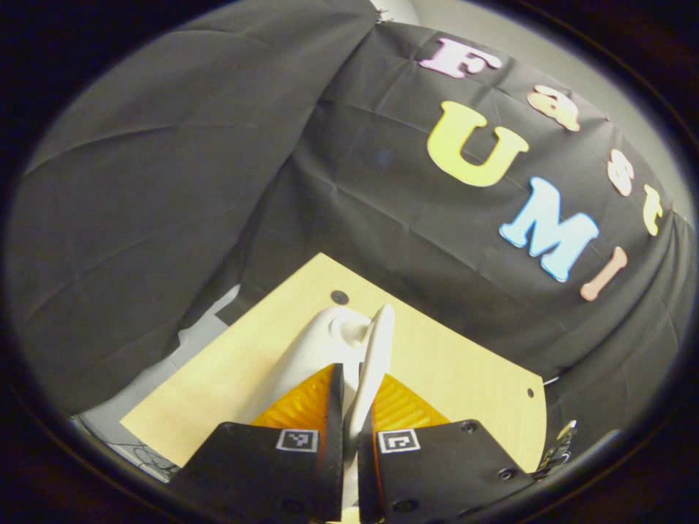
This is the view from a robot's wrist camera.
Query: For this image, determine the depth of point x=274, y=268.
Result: It's roughly 1.252 m from the lens.
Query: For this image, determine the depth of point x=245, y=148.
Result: It's roughly 0.757 m from the lens.
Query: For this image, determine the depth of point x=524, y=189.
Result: It's roughly 0.655 m from the lens.
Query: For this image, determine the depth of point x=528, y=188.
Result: It's roughly 0.647 m from the lens.
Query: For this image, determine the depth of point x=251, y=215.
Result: It's roughly 1.175 m from the lens.
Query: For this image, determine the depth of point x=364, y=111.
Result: It's roughly 0.779 m from the lens.
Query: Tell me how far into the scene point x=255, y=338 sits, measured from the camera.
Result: Looks like 0.466 m.
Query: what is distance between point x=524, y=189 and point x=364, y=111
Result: Looks like 0.727 m.
